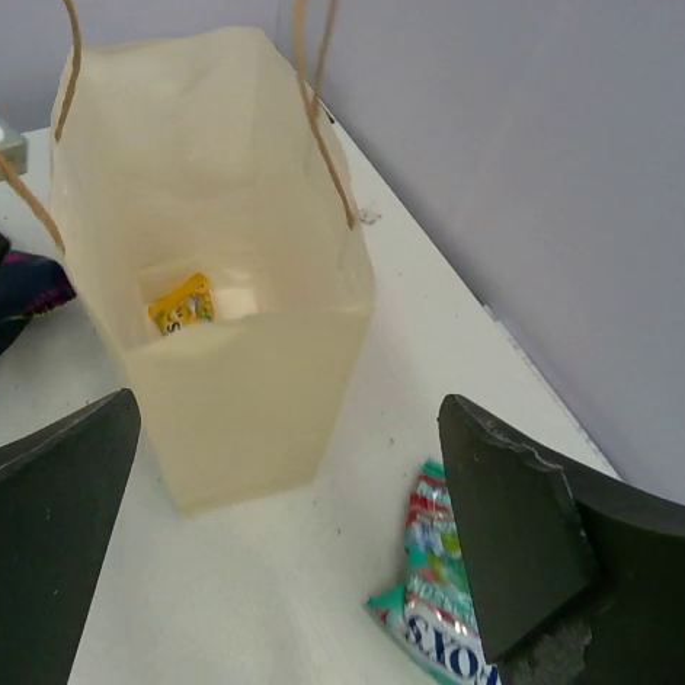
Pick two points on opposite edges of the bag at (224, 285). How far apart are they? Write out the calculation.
True span: about 32.4 cm
Endpoints: (127, 46), (304, 482)
Span in the image = sqrt((304 - 127)^2 + (482 - 46)^2) = 471 px
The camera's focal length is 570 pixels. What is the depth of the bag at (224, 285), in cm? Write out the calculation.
Distance from the camera = focal length * true span / span in the image = 570 * 32.4 / 471 = 39.2 cm
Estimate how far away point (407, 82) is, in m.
0.590
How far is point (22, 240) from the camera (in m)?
0.575
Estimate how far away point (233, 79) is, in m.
0.358
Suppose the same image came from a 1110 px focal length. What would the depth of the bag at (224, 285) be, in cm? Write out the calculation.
Distance from the camera = focal length * true span / span in the image = 1110 * 32.4 / 471 = 76.4 cm
